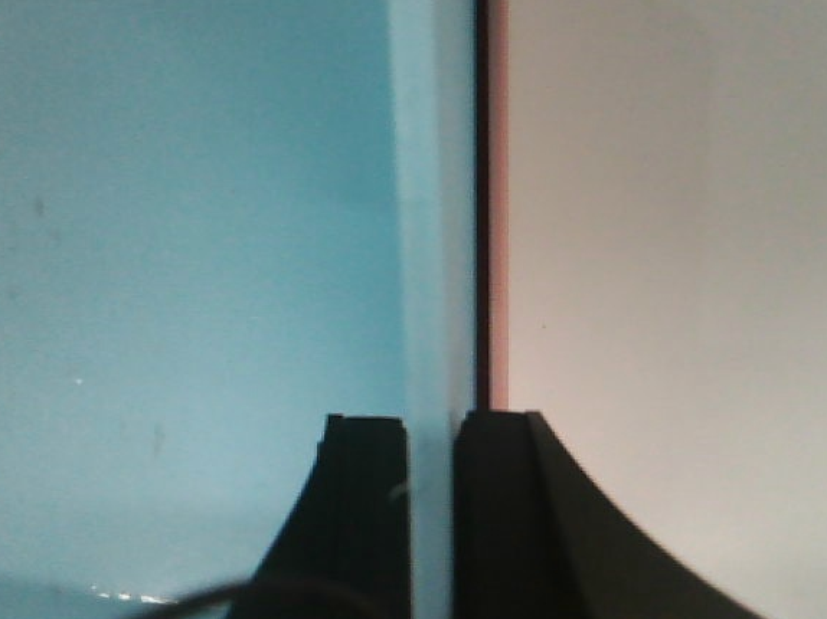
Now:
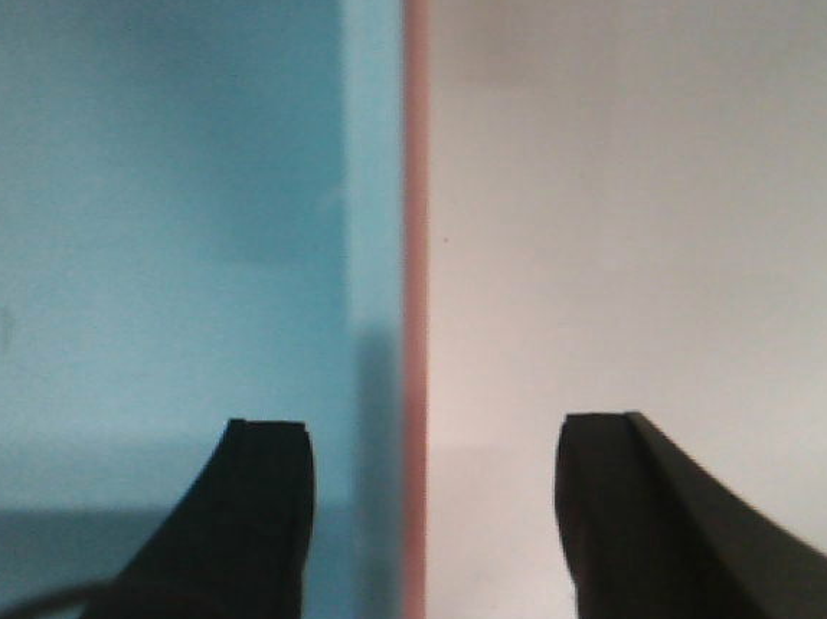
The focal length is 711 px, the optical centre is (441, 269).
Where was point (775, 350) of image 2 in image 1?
[826, 419]
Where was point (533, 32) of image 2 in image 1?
[620, 174]
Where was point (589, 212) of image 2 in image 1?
[666, 306]
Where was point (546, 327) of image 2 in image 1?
[633, 395]
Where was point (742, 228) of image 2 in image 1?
[792, 320]
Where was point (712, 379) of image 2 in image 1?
[773, 441]
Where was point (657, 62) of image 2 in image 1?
[716, 195]
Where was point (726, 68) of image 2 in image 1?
[771, 199]
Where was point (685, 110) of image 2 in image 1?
[739, 230]
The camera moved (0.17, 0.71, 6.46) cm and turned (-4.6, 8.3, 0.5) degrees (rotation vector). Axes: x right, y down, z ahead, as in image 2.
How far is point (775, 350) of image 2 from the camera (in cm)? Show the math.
Match in image 1: (826, 419)
Lens distortion: small
With the camera's turn undone = (826, 419) rotated by (4.6, -8.3, -0.5) degrees = (699, 350)
Shift in x = 699 - 775 = -76 px
Pixels from centre = 699 - 441 = 258 px
Depth = (focal length * move right - pixels from centre * move ahead) / shift = (711 * 0.17 - 258 * 6.46) / (-76) = (120.87 - 1666.68) / (-76) = -1545.81 / (-76) = 20.3 cm
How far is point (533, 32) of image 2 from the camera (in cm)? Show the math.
Match in image 1: (620, 174)
Lens distortion: small
With the camera's turn undone = (620, 174) rotated by (4.6, -8.3, -0.5) degrees = (514, 117)
Shift in y = 117 - 32 = 85 px
Pixels from centre = 117 - 269 = -152 px
Depth = (focal length * move down - pixels from centre * move ahead) / shift = (711 * 0.71 - (-152) * 6.46) / 85 = (504.81 - (-981.92)) / 85 = 1486.73 / 85 = 17.5 cm
